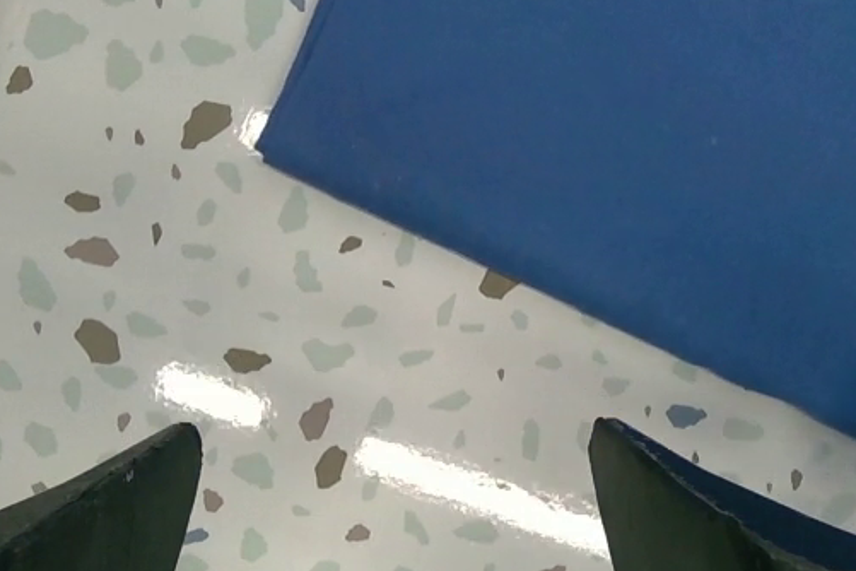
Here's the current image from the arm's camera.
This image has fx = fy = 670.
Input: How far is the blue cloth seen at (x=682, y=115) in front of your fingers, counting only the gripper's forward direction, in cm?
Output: 17.8 centimetres
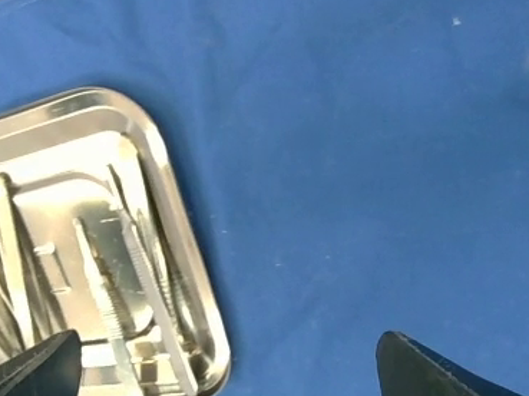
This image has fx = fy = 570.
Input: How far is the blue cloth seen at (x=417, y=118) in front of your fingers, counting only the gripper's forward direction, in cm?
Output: 10.1 centimetres
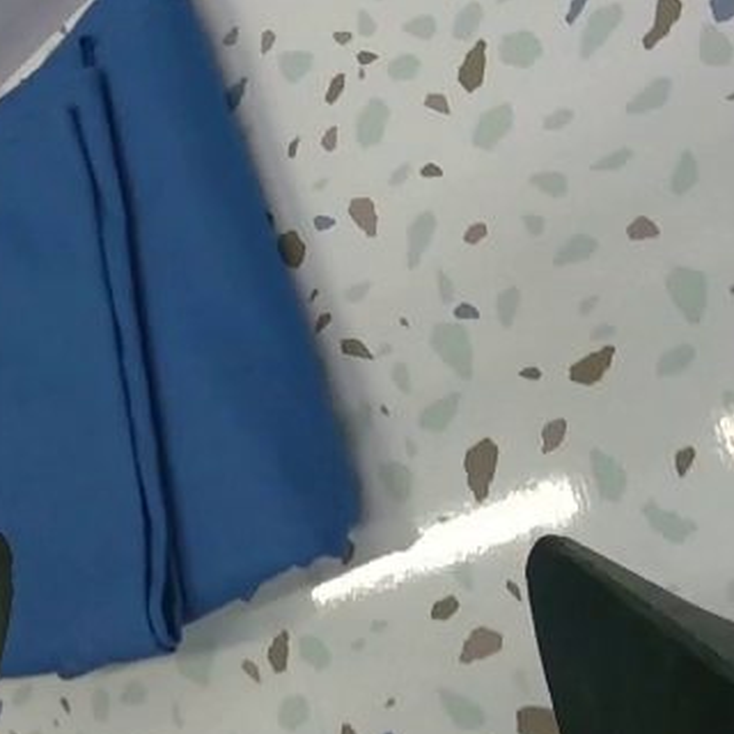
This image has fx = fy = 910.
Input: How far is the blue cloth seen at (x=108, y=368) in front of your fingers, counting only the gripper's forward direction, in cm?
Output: 21.6 centimetres
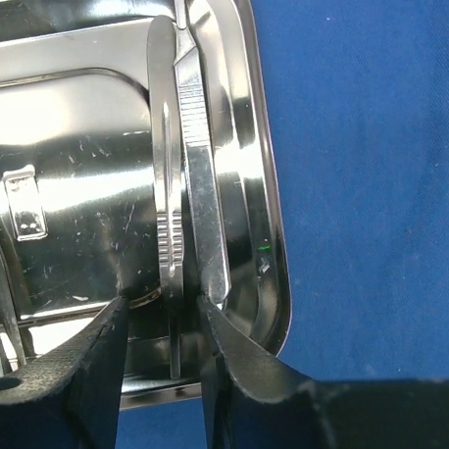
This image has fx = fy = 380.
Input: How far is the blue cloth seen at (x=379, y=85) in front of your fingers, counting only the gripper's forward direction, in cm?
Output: 5.5 centimetres
